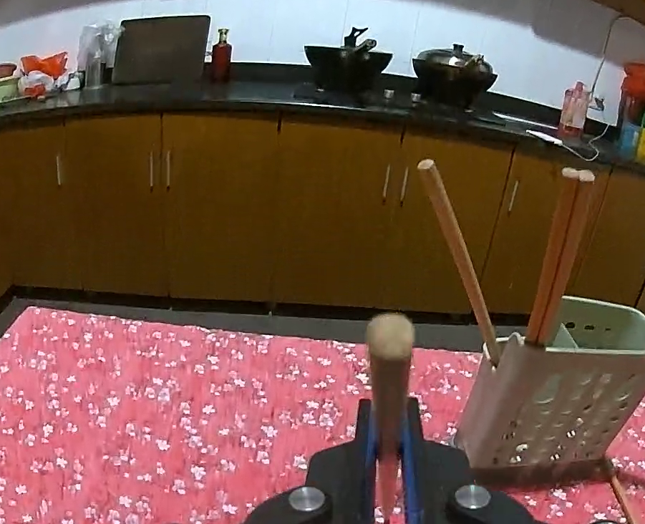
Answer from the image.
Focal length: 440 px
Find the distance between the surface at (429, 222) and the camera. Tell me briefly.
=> Estimated at 1.46 metres.
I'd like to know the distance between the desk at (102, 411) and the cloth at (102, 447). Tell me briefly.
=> Around 0.04 metres, point to point.
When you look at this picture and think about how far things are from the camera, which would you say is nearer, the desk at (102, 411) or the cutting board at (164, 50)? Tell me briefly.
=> I'd say the desk.
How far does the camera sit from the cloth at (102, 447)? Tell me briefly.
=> About 0.30 metres from the camera.
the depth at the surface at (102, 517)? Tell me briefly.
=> 0.25 metres from the camera.
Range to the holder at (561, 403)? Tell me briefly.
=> The holder at (561, 403) sits about 0.25 metres away.
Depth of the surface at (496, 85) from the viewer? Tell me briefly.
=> I'd say 1.77 metres.
